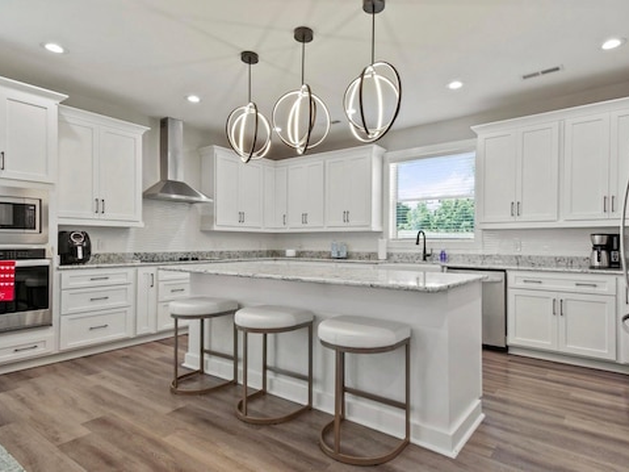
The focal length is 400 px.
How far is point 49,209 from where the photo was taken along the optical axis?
3793mm

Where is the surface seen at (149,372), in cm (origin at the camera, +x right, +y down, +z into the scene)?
(-143, 118, 353)

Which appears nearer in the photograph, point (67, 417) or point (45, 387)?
point (67, 417)

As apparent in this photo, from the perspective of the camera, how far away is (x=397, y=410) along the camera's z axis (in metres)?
2.34

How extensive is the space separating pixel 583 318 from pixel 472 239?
1.58 metres

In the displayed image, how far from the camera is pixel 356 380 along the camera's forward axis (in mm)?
2549

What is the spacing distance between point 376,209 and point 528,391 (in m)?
3.03

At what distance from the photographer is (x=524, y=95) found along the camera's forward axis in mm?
4144

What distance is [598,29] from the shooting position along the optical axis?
2826mm

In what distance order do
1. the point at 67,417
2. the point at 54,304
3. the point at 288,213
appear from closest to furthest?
the point at 67,417 → the point at 54,304 → the point at 288,213

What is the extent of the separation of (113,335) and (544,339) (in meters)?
4.30

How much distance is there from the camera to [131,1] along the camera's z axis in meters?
2.69

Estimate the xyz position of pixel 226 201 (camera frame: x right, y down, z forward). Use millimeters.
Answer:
(-1240, -484, 5731)

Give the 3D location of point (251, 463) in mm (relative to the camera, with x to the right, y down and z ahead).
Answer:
(-322, 1171, 2073)

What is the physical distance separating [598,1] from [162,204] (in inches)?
191

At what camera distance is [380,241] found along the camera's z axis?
5429mm

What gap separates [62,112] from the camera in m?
4.03

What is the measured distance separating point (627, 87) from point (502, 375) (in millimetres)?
3067

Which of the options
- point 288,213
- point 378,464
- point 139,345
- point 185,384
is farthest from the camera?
point 288,213

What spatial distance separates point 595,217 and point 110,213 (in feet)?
16.3

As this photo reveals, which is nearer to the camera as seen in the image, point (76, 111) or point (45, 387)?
point (45, 387)

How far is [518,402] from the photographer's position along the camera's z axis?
2744 mm

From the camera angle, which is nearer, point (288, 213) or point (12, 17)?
point (12, 17)
